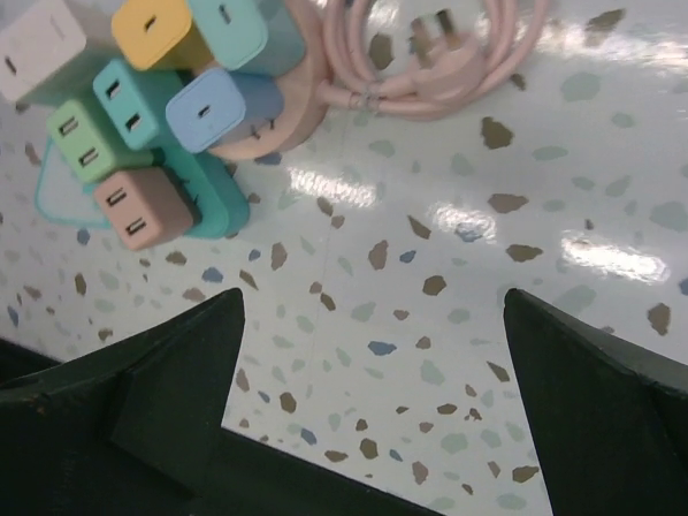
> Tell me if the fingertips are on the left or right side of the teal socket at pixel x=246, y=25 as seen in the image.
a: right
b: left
a
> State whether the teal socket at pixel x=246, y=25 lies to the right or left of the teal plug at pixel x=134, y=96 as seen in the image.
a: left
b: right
b
